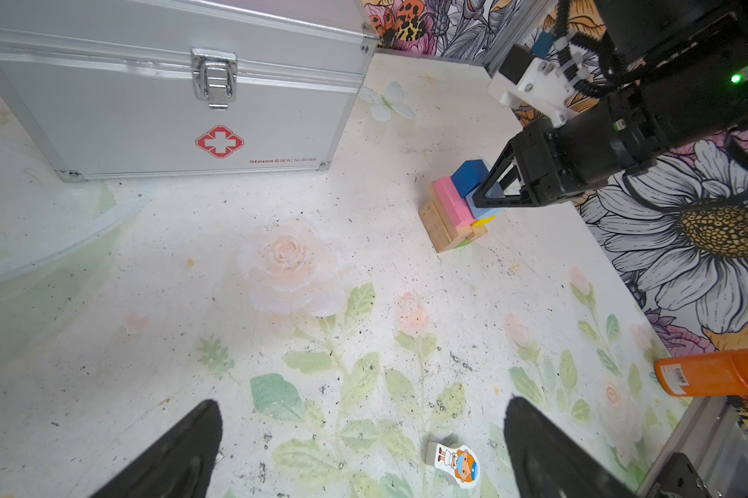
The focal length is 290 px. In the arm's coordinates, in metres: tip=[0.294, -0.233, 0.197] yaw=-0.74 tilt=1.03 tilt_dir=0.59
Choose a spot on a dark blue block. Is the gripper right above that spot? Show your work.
Dark blue block: at (472, 172)
Where the gripper would land: (282, 425)
Gap right in the image ≈ 0.174 m
Gap up in the image ≈ 0.238 m
Image right, in the arm's axes = (cos(yaw), sin(yaw)) = (cos(-0.74), sin(-0.74)) = (0.738, -0.674)
Image up, in the arm's axes = (-sin(yaw), cos(yaw)) = (0.674, 0.738)
Move = gap right * image right + gap up * image up = 0.174 * (0.738, -0.674) + 0.238 * (0.674, 0.738) = (0.289, 0.058) m
Target = tip + move = (0.294, -0.233) + (0.289, 0.058) = (0.583, -0.175) m
Distance to move = sqrt(0.289^2 + 0.058^2) = 0.295 m
Lined up (within 0.02 m)? 0.295 >= 0.02, so no
